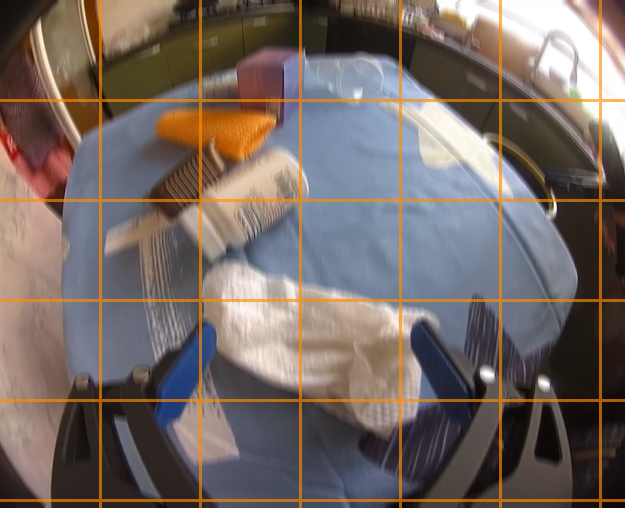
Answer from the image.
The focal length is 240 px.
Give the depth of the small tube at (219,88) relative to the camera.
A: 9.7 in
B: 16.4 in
A
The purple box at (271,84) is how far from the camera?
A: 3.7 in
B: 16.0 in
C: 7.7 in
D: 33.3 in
C
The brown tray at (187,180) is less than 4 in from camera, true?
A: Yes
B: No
B
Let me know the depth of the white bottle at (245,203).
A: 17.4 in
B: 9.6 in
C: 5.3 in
C
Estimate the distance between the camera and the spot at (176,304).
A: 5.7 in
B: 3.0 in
A
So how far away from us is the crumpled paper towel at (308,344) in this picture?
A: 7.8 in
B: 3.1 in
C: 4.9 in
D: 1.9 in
C
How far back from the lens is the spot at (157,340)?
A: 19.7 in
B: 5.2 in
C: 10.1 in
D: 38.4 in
B
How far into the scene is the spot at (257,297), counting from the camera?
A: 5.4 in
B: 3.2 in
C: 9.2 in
A
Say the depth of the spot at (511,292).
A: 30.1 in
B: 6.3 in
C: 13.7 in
B
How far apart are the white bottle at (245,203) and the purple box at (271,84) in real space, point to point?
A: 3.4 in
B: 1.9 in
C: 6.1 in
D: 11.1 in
C
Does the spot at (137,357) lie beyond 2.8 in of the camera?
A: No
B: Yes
B
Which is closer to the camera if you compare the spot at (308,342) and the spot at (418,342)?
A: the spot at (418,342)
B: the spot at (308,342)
A
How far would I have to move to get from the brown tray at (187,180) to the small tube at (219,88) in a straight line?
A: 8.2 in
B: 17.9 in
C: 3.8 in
A
